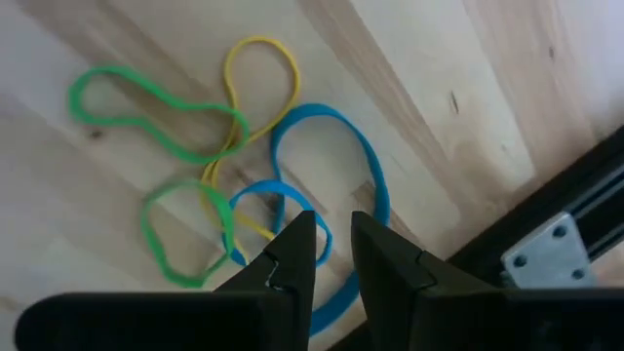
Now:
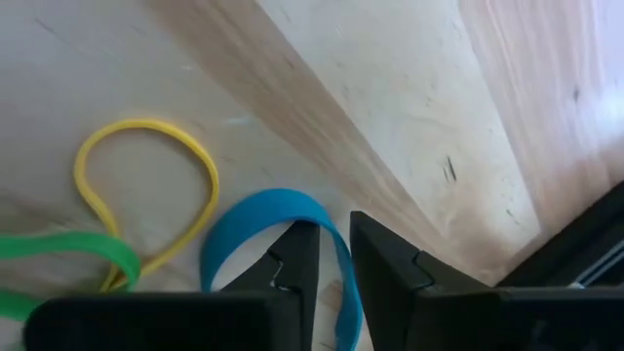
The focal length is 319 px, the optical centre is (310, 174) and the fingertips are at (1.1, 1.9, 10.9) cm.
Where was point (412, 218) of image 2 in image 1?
[425, 139]
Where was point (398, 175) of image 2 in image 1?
[415, 101]
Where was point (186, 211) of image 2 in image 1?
[277, 103]
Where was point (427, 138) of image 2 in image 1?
[437, 77]
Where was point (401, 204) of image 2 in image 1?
[416, 124]
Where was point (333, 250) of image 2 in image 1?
[365, 158]
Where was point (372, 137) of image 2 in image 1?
[398, 70]
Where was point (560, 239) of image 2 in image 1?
[550, 186]
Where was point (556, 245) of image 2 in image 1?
[548, 191]
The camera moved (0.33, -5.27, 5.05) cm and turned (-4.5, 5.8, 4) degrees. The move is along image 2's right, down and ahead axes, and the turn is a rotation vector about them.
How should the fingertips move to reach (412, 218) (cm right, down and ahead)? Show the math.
Same point in image 1: (425, 139)
Lens distortion: small
With the camera's turn undone = (425, 139) rotated by (4.5, -5.8, -4) degrees = (387, 108)
Parallax in y = 108 − 218 = -110 px
Pixels from centre = 108 − 174 = -66 px
Depth = (focal length × move down − pixels from centre × move ahead) / parallax = (319 × (-5.27) − (-66) × 5.05) / (-110) = (-1681.13 − (-333.3)) / (-110) = -1347.83 / (-110) = 12.3 cm
Right of the camera = (x − centre x) × depth / focal length = (412 − 310) × 12.3 / 319 = 3.9 cm
Down from the camera = (y − centre y) × depth / focal length = (218 − 174) × 12.3 / 319 = 1.7 cm
From the fingertips = (right, down, depth) − fingertips = (3.9, 1.7, 12.3) − (1.1, 1.9, 10.9) = (2.8, -0.2, 1.4) cm
Between the fingers? maybe
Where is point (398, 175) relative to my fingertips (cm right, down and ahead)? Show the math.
Same point in image 1: (415, 101)
Lens distortion: small
With the camera's turn undone = (415, 101) rotated by (4.5, -5.8, -4) degrees = (376, 70)
Parallax in y = 70 − 175 = -105 px
Pixels from centre = 70 − 174 = -104 px
Depth = (focal length × move down − pixels from centre × move ahead) / parallax = (319 × (-5.27) − (-104) × 5.05) / (-105) = (-1681.13 − (-525.2)) / (-105) = -1155.93 / (-105) = 11.0 cm
Right of the camera = (x − centre x) × depth / focal length = (398 − 310) × 11.0 / 319 = 3.0 cm
Down from the camera = (y − centre y) × depth / focal length = (175 − 174) × 11.0 / 319 = 0.0 cm
From the fingertips = (right, down, depth) − fingertips = (3.0, 0.0, 11.0) − (1.1, 1.9, 10.9) = (1.9, -1.9, 0.1) cm
Between the fingers? maybe
